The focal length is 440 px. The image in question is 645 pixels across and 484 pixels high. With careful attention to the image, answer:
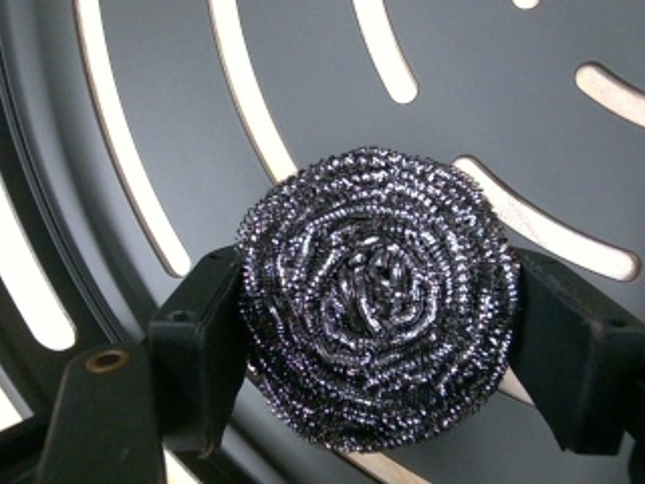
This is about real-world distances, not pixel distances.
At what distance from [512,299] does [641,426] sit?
0.024 meters

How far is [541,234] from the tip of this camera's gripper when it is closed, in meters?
0.050

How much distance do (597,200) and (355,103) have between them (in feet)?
0.235

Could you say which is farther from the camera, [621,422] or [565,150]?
[565,150]

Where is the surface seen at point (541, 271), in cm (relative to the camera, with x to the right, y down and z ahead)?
(4.0, 0.5, 8.0)

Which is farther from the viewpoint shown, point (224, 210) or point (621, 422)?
point (224, 210)

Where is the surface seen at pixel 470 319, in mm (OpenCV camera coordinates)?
(24, 12, 69)

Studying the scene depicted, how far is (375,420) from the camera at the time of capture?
2.75 inches

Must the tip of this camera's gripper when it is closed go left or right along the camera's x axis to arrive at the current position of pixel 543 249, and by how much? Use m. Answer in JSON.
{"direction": "right", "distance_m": 0.050}

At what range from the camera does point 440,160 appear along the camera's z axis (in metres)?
0.122

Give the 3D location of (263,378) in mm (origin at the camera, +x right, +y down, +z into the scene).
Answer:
(-10, 23, 75)

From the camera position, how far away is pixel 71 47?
0.131 meters

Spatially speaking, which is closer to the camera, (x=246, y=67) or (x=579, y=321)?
(x=579, y=321)

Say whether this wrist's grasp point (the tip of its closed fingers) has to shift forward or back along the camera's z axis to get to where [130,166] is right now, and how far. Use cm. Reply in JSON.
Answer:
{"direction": "forward", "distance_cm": 1.9}

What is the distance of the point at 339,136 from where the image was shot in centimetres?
12.5

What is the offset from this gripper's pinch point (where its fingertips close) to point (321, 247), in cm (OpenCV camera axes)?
(-1.1, -0.6, -4.1)

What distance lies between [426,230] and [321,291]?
0.019m

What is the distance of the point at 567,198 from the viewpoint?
0.118m

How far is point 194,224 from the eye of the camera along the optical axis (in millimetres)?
130

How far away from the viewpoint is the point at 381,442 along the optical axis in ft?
0.233

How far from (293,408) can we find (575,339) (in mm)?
46

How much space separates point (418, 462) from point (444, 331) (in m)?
0.077

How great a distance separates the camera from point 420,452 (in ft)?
0.413

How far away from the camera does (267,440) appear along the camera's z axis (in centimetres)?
12.8

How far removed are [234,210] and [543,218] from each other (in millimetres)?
87
